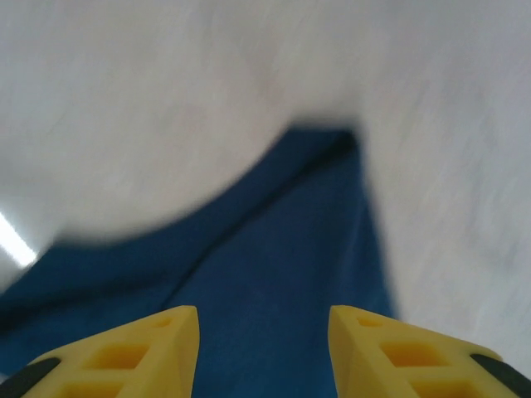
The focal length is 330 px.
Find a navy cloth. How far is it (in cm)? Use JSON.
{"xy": [280, 249], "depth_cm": 19.9}
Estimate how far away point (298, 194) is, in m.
0.194
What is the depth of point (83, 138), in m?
0.161
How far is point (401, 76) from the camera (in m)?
0.192
